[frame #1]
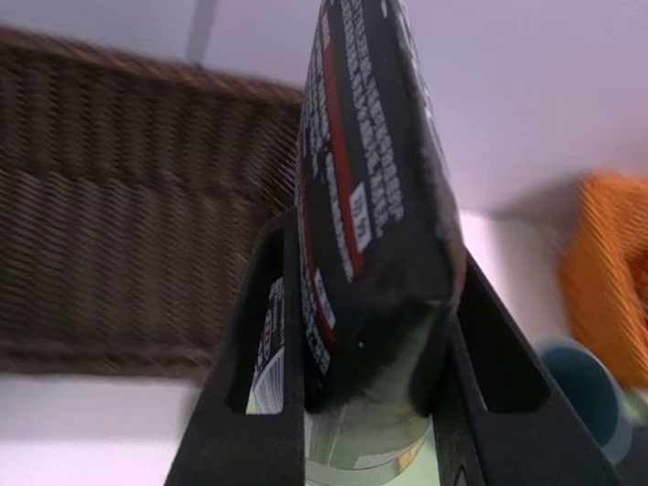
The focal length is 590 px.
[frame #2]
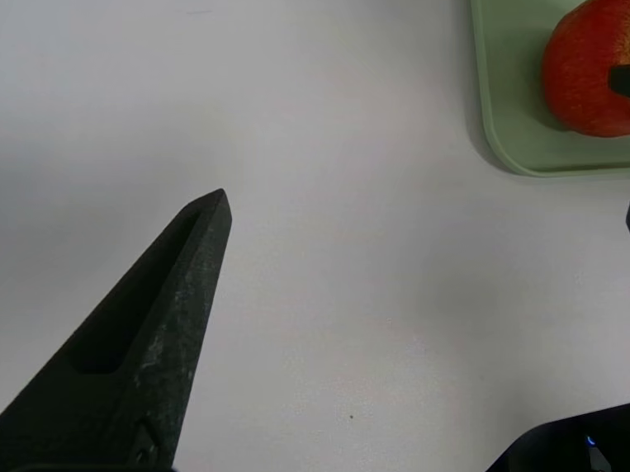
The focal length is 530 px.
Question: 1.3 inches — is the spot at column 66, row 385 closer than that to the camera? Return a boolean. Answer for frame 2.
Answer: False

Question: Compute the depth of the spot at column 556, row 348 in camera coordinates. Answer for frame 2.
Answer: 12.0 inches

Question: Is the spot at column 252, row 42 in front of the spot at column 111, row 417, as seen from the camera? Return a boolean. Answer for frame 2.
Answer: False

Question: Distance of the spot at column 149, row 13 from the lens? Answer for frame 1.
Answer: 13.2 inches

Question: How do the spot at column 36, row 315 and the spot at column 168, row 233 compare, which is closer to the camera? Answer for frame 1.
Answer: The spot at column 36, row 315

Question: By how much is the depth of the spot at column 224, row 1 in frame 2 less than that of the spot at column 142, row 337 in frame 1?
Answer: 3.9 inches

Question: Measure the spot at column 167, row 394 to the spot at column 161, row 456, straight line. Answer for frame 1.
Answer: 1.5 inches

